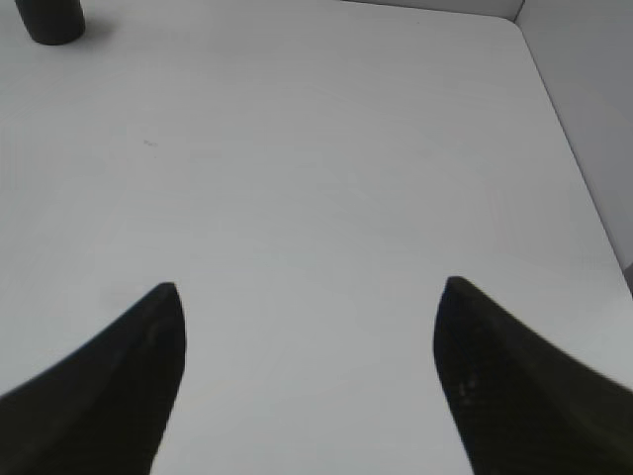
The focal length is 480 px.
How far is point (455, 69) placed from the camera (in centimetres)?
53.0

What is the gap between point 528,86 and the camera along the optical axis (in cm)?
52.3

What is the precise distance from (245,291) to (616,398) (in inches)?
11.59

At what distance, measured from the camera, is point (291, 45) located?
53.4 cm

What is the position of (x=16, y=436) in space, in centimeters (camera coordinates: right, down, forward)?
(-3.8, 2.7, 6.1)

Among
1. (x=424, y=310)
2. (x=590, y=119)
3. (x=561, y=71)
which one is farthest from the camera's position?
(x=561, y=71)

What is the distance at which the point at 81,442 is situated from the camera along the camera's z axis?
67mm

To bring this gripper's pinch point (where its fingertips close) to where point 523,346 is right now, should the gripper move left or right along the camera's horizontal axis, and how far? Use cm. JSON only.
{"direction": "right", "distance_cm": 3.8}

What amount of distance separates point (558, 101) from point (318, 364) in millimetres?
371

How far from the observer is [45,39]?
494mm

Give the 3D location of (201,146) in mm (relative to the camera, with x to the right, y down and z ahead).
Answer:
(-104, -64, 431)

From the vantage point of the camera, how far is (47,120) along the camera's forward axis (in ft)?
1.429

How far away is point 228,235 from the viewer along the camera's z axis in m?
0.377

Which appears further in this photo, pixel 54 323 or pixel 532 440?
pixel 54 323

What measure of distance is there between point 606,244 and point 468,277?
128mm

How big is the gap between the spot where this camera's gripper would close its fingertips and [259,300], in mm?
231

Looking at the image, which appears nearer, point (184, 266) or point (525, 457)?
point (525, 457)

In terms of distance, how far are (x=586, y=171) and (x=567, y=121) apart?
0.210 ft

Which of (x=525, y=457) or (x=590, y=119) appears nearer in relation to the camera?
(x=525, y=457)

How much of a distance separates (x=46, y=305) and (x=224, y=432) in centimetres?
15.0

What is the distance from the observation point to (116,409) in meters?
0.080

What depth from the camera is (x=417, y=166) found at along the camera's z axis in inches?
17.21

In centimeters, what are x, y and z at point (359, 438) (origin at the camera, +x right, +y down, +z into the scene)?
(2.5, 13.3, 29.6)

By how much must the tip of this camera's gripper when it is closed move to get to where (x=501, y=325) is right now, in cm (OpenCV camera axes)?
(3.7, -0.5, -2.5)

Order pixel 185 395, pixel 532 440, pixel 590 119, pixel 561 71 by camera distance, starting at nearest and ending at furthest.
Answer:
pixel 532 440
pixel 185 395
pixel 590 119
pixel 561 71

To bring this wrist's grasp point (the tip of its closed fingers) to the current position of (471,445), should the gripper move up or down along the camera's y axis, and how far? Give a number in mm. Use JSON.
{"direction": "down", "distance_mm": 22}

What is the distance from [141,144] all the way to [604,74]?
408mm
